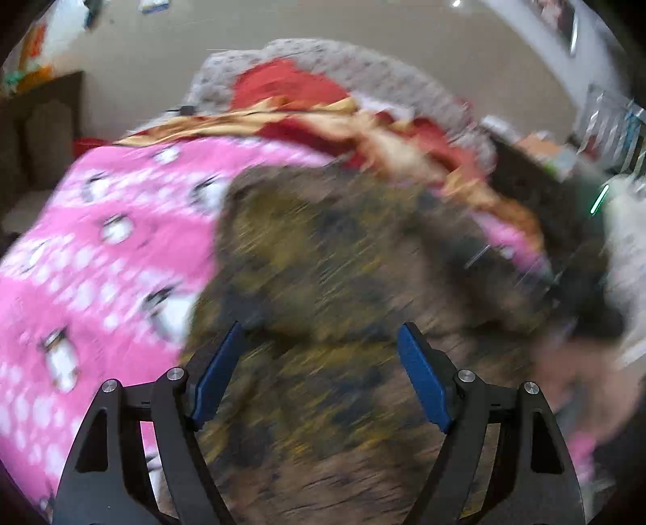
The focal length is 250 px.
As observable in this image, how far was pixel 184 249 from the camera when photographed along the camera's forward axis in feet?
0.67

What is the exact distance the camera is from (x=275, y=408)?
0.14 meters

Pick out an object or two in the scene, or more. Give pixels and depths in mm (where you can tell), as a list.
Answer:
- grey patterned pillow (363, 68): 695 mm
- pink penguin bedspread (100, 262)

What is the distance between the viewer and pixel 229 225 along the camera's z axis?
216 millimetres

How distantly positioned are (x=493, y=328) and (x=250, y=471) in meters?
0.27

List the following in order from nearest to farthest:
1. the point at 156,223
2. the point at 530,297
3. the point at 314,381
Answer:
the point at 314,381
the point at 156,223
the point at 530,297

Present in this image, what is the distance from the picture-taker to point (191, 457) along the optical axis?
1.58 inches

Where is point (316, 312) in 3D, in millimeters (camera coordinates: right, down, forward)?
(-3, 38, 193)

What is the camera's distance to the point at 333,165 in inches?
12.02

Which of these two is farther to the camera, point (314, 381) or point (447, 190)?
point (447, 190)

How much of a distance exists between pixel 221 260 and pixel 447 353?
216mm

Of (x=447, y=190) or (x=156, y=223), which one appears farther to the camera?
(x=447, y=190)

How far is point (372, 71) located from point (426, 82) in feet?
0.81

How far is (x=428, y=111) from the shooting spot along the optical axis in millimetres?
793

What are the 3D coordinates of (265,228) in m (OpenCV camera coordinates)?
(-0.051, -0.033, 0.225)

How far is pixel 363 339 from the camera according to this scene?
0.628 feet

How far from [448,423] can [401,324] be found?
6.14 inches

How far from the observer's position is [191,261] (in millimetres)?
201
